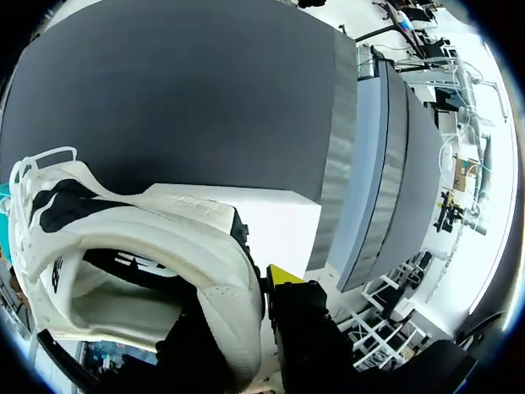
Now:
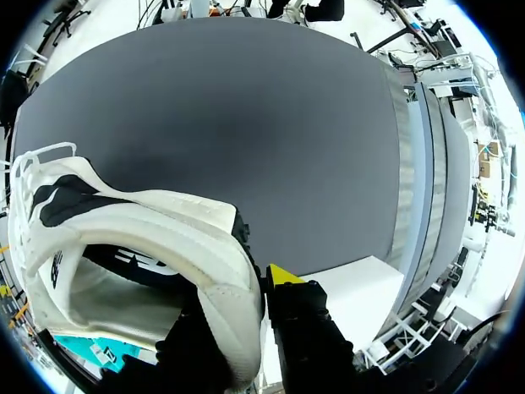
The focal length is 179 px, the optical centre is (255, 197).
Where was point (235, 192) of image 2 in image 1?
[155, 96]
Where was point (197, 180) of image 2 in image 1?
[132, 87]
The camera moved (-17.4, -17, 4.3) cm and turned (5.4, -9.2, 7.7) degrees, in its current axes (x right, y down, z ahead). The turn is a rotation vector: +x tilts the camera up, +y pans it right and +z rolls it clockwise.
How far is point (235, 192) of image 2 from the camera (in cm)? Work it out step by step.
Same point in image 1: (155, 96)
Lens distortion: too large to triangulate
Estimated depth ~ 34.4 cm
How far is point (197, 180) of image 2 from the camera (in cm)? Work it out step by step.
Same point in image 1: (132, 87)
Lens distortion: too large to triangulate
Estimated depth ~ 32.7 cm
